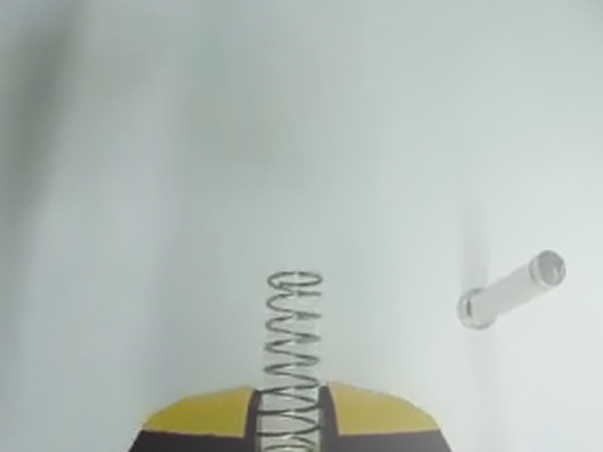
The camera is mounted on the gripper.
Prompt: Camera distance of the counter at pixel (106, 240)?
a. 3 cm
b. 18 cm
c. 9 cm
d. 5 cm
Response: b

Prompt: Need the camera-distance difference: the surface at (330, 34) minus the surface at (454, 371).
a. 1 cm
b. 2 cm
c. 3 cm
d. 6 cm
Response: d

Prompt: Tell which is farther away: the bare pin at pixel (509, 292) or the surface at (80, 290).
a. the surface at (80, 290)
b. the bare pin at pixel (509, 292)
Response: a

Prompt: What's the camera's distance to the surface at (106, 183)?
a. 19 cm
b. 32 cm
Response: a

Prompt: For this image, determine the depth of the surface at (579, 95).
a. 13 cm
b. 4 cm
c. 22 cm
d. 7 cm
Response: c

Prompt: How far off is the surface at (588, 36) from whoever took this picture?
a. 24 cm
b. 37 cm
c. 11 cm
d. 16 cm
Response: a

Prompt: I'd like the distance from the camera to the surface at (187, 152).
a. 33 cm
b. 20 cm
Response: b

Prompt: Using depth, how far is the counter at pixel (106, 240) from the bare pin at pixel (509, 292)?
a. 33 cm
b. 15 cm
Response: b

